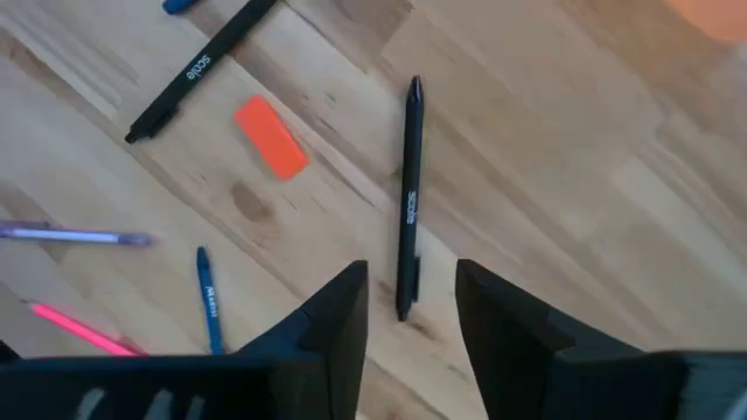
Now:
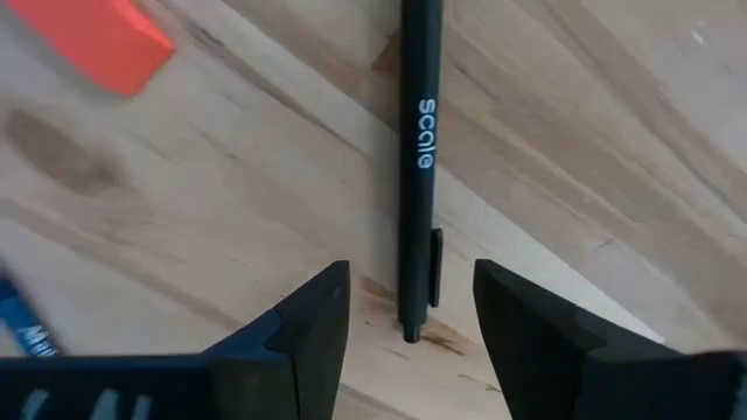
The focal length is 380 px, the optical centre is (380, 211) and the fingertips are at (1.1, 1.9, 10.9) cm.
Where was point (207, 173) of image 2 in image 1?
[311, 217]
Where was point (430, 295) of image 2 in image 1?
[413, 295]
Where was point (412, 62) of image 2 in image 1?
[406, 175]
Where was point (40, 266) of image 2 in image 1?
[223, 255]
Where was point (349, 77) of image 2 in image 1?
[380, 179]
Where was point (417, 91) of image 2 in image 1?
[408, 187]
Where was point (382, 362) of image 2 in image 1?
[386, 340]
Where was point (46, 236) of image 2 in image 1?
[231, 240]
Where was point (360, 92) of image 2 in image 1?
[384, 186]
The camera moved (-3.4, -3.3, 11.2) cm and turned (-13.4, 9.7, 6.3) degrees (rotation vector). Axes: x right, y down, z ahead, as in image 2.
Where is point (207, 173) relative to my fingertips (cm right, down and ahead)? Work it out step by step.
In image 1: (311, 217)
Lens distortion: small
Without the rotation = (311, 217) rotated by (13.4, -9.7, -6.3) degrees = (235, 137)
Disparity in y = 137 - 173 = -36 px
Pixels from centre = 137 - 211 = -74 px
Depth = (focal length * move down - pixels from centre * move ahead) / disparity = (380 * (-3.3) - (-74) * 11.2) / (-36) = (-1254 - (-828.8)) / (-36) = -425.2 / (-36) = 11.8 cm
Right of the camera = (x - centre x) * depth / focal length = (207 - 380) * 11.8 / 380 = -5.4 cm
Down from the camera = (y - centre y) * depth / focal length = (173 - 211) * 11.8 / 380 = -1.2 cm
Offset = (right, down, depth) - fingertips = (-5.4, -1.2, 11.8) - (1.1, 1.9, 10.9) = (-6.5, -3.1, 0.9) cm
Between the fingers? no
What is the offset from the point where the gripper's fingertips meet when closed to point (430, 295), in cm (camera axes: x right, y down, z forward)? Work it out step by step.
In image 1: (413, 295)
Lens distortion: small
Without the rotation = (413, 295) rotated by (13.4, -9.7, -6.3) degrees = (352, 204)
Disparity in y = 204 - 295 = -91 px
Pixels from centre = 204 - 211 = -7 px
Depth = (focal length * move down - pixels from centre * move ahead) / disparity = (380 * (-3.3) - (-7) * 11.2) / (-91) = (-1254 - (-78.4)) / (-91) = -1175.6 / (-91) = 12.9 cm
Right of the camera = (x - centre x) * depth / focal length = (430 - 380) * 12.9 / 380 = 1.7 cm
Down from the camera = (y - centre y) * depth / focal length = (295 - 211) * 12.9 / 380 = 2.9 cm
Offset = (right, down, depth) - fingertips = (1.7, 2.9, 12.9) - (1.1, 1.9, 10.9) = (0.6, 1.0, 2.0) cm
Between the fingers? maybe
